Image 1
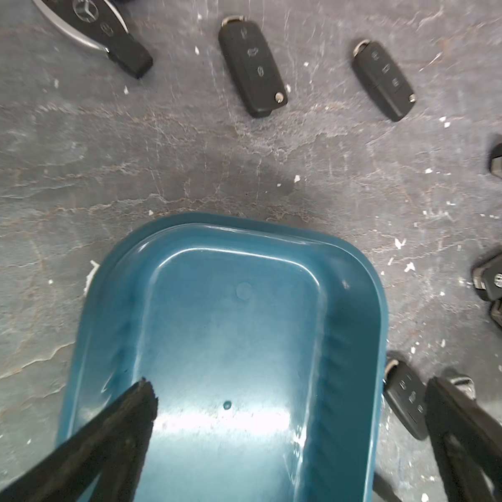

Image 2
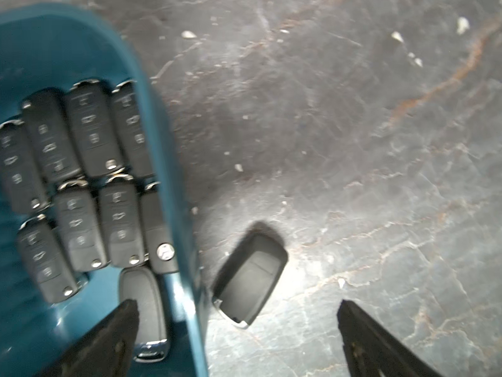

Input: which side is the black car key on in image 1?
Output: right
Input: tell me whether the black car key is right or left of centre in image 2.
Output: left
